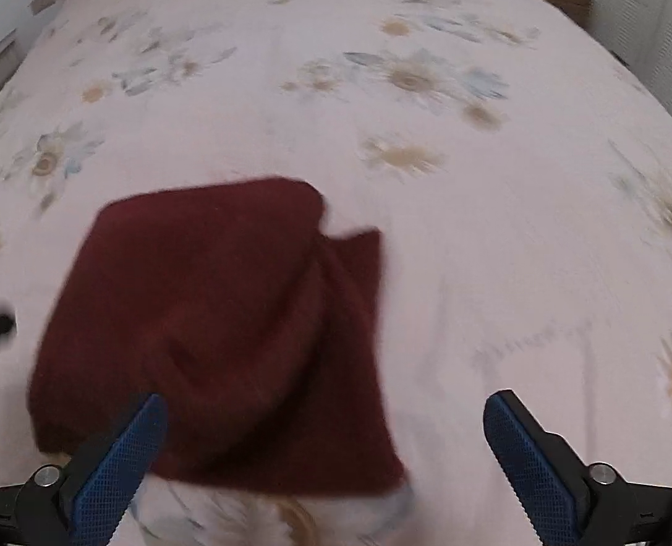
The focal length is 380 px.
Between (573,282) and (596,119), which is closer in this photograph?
(573,282)

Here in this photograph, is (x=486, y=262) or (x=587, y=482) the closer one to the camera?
(x=587, y=482)

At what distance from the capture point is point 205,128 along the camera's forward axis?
16.88 inches

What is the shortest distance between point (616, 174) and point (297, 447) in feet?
1.398

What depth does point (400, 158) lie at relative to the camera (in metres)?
0.364

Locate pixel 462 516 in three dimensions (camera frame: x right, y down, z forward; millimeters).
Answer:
(83, 158, 203)

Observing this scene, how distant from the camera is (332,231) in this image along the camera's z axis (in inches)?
12.82

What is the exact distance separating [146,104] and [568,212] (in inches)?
22.68

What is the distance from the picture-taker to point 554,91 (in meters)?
0.425

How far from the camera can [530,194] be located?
329 millimetres

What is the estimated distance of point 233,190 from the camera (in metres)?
0.272

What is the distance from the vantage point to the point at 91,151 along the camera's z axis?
1.467 ft

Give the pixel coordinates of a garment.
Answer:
(218, 328)

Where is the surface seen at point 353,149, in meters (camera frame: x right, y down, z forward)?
(0.018, -0.126, 0.377)

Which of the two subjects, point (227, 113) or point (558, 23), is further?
point (558, 23)

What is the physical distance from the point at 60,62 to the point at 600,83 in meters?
1.238

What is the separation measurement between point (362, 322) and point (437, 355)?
0.199 ft

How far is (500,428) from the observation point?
104mm
